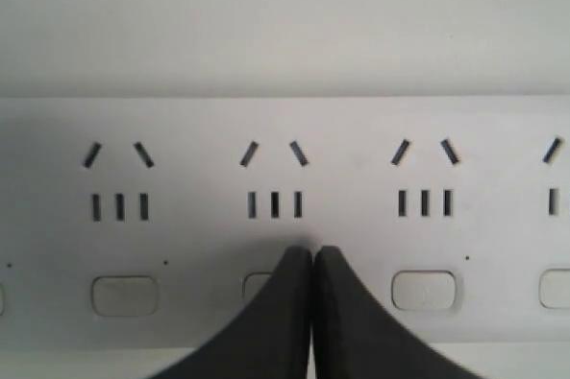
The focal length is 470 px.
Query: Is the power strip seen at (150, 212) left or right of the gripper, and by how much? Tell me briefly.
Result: Probably 4.6 centimetres to the left.
